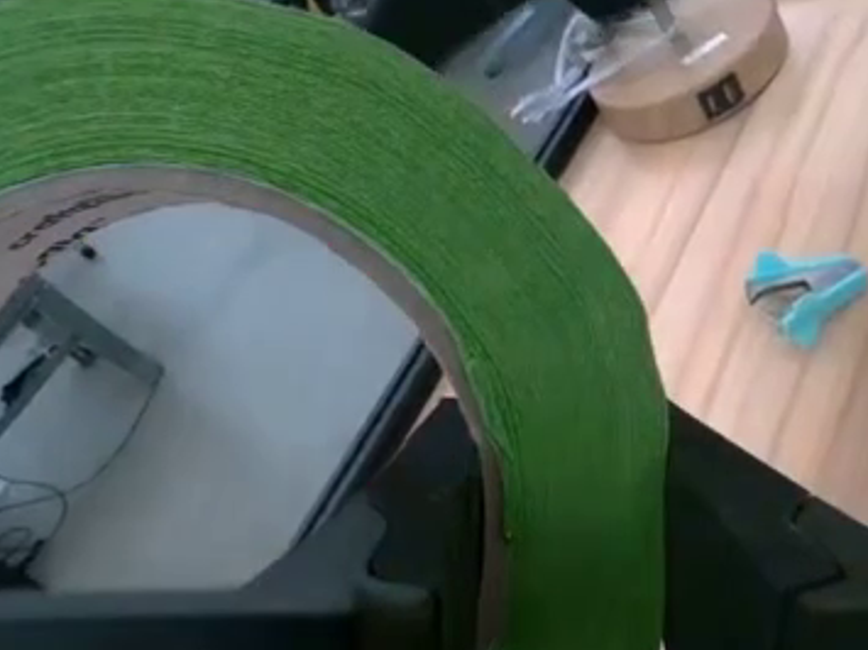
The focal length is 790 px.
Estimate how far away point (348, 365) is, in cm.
237.7
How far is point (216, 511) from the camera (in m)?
2.24
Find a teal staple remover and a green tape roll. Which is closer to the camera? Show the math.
Teal staple remover: at (803, 292), depth ≈ 39.3 cm
Green tape roll: at (89, 101), depth ≈ 8.4 cm
Comparison: 8.4 < 39.3
Answer: green tape roll
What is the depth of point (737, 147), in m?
0.51
